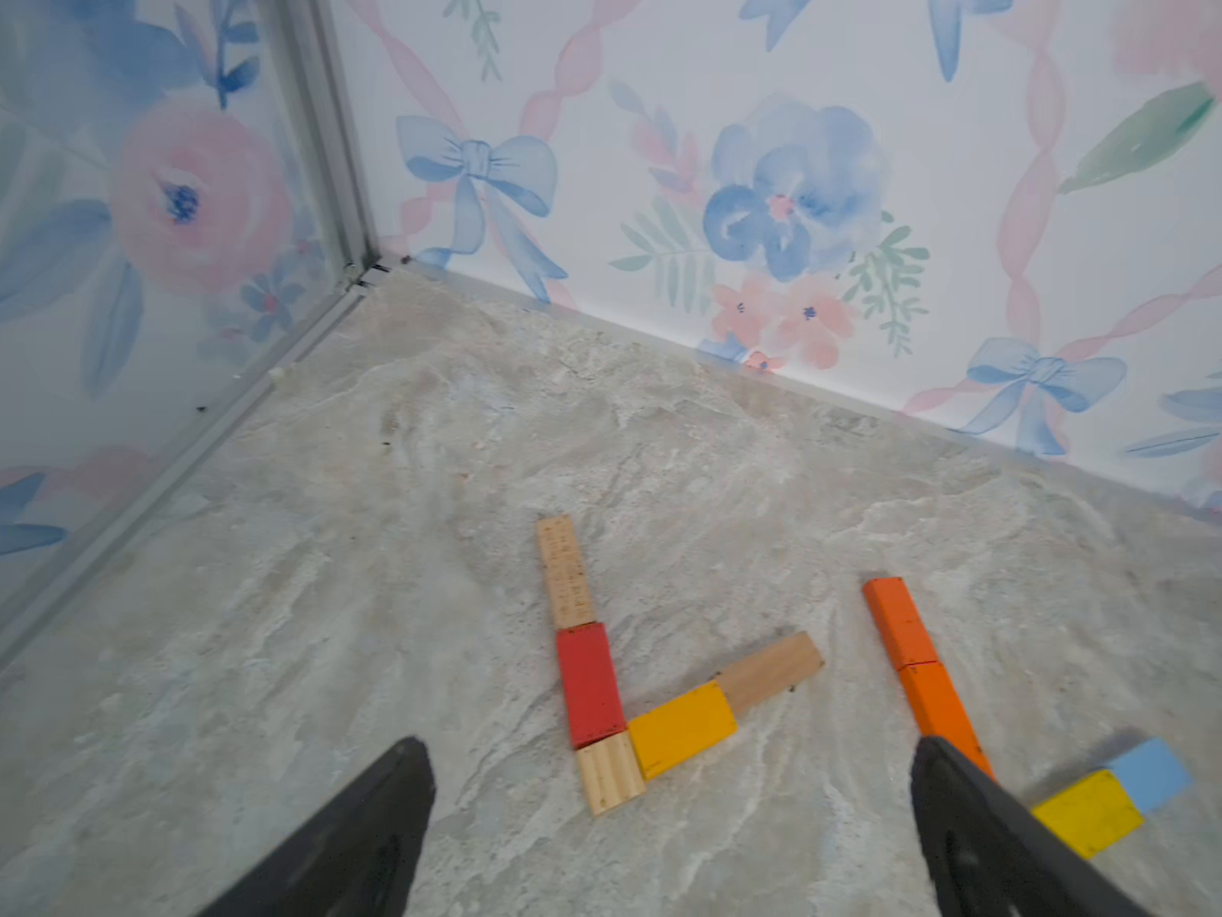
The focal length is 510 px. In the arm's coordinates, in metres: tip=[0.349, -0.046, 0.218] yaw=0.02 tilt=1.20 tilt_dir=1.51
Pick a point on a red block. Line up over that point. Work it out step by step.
Red block: pixel (590, 685)
Spot straight below the gripper: (589, 877)
Offset right in the picture ≈ -0.009 m
Offset up in the picture ≈ 0.081 m
Picture right, in the arm's axes = (cos(yaw), sin(yaw)) = (cos(0.02), sin(0.02)) = (1.000, 0.020)
Picture up, in the arm's axes = (-sin(yaw), cos(yaw)) = (-0.020, 1.000)
Move = offset right × picture right + offset up × picture up = -0.009 × (1.000, 0.020) + 0.081 × (-0.020, 1.000) = (-0.011, 0.081) m
New position = tip + move = (0.349, -0.046) + (-0.011, 0.081) = (0.338, 0.035) m
Distance to move = √((-0.011)² + 0.081²) = 0.082 m
Lined up to begin with (within 0.02 m)? 0.082 ≥ 0.02, so no
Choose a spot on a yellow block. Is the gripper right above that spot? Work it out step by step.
Yellow block: pixel (682, 727)
Spot straight below the gripper: (589, 877)
Offset right in the picture ≈ 0.044 m
Offset up in the picture ≈ 0.063 m
Picture right, in the arm's axes = (cos(yaw), sin(yaw)) = (cos(0.02), sin(0.02)) = (1.000, 0.020)
Picture up, in the arm's axes = (-sin(yaw), cos(yaw)) = (-0.020, 1.000)
Move = offset right × picture right + offset up × picture up = 0.044 × (1.000, 0.020) + 0.063 × (-0.020, 1.000) = (0.043, 0.064) m
New position = tip + move = (0.349, -0.046) + (0.043, 0.064) = (0.392, 0.018) m
Distance to move = √(0.043² + 0.064²) = 0.077 m
Lined up (within 0.02 m)? 0.077 ≥ 0.02, so no
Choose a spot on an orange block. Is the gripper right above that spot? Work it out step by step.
Orange block: pixel (896, 616)
Spot straight below the gripper: (589, 877)
Offset right in the picture ≈ 0.202 m
Offset up in the picture ≈ 0.141 m
Picture right, in the arm's axes = (cos(yaw), sin(yaw)) = (cos(0.02), sin(0.02)) = (1.000, 0.020)
Picture up, in the arm's axes = (-sin(yaw), cos(yaw)) = (-0.020, 1.000)
Move = offset right × picture right + offset up × picture up = 0.202 × (1.000, 0.020) + 0.141 × (-0.020, 1.000) = (0.199, 0.145) m
New position = tip + move = (0.349, -0.046) + (0.199, 0.145) = (0.548, 0.099) m
Distance to move = √(0.199² + 0.145²) = 0.246 m
Lined up (within 0.02 m)? 0.246 ≥ 0.02, so no
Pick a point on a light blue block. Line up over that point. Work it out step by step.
Light blue block: pixel (1151, 775)
Spot straight below the gripper: (589, 877)
Offset right in the picture ≈ 0.364 m
Offset up in the picture ≈ 0.053 m
Picture right, in the arm's axes = (cos(yaw), sin(yaw)) = (cos(0.02), sin(0.02)) = (1.000, 0.020)
Picture up, in the arm's axes = (-sin(yaw), cos(yaw)) = (-0.020, 1.000)
Move = offset right × picture right + offset up × picture up = 0.364 × (1.000, 0.020) + 0.053 × (-0.020, 1.000) = (0.363, 0.060) m
New position = tip + move = (0.349, -0.046) + (0.363, 0.060) = (0.712, 0.014) m
Distance to move = √(0.363² + 0.060²) = 0.368 m
Lined up to begin with (within 0.02 m)? 0.368 ≥ 0.02, so no
